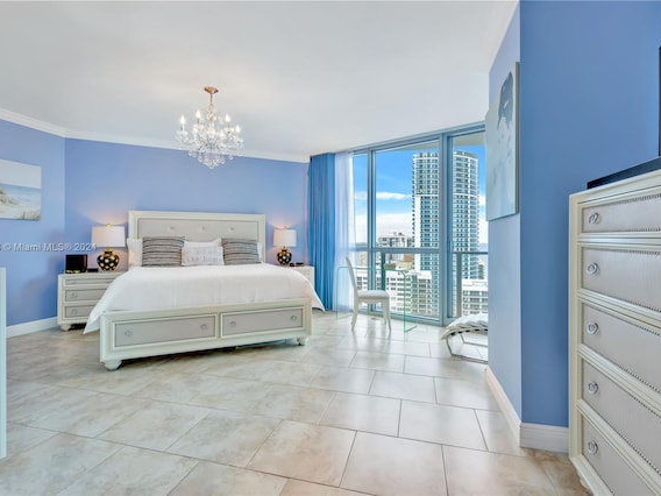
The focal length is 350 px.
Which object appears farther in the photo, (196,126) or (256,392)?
(196,126)

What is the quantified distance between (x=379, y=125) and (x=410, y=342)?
2613 mm

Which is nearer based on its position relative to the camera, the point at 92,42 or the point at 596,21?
the point at 596,21

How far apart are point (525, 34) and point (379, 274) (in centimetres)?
384

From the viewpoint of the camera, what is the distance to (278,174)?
5757mm

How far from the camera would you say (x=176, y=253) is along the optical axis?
454cm

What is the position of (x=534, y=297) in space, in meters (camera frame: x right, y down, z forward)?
(1.10, 0.27, 1.91)

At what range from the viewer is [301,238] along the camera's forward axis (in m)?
5.96

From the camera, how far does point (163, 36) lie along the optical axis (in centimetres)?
241

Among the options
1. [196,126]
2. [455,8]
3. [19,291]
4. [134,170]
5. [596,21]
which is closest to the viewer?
[596,21]

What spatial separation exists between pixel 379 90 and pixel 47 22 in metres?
2.58

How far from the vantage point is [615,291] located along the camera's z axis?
131cm

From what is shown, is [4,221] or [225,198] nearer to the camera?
[4,221]

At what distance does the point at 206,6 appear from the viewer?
2.12 meters

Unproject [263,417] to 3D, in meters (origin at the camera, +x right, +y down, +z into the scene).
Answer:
(-0.42, 1.06, 2.17)

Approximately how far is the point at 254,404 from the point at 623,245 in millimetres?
2166

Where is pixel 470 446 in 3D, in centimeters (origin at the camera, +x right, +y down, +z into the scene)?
(74, 106, 188)

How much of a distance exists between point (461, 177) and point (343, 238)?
190cm

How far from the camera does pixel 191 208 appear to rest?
5.21m

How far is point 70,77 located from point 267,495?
3593mm

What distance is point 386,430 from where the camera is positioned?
2.03 meters

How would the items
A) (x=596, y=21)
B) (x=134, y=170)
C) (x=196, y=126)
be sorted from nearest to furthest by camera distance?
(x=596, y=21), (x=196, y=126), (x=134, y=170)

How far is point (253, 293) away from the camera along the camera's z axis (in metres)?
3.47
